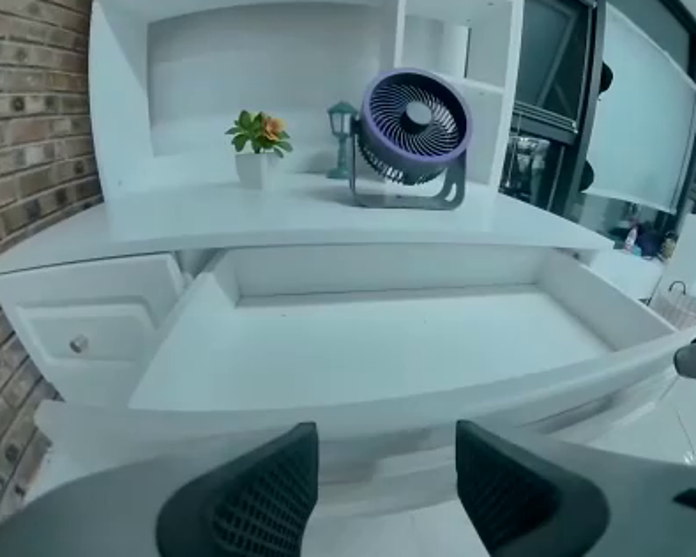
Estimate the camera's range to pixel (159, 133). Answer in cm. 73 centimetres.
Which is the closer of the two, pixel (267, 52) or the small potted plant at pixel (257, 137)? The small potted plant at pixel (257, 137).
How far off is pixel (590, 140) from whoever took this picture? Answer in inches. 44 inches.
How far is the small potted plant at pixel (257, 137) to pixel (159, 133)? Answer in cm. 57 centimetres.
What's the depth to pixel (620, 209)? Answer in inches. 57 inches.
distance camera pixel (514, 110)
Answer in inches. 41 inches.
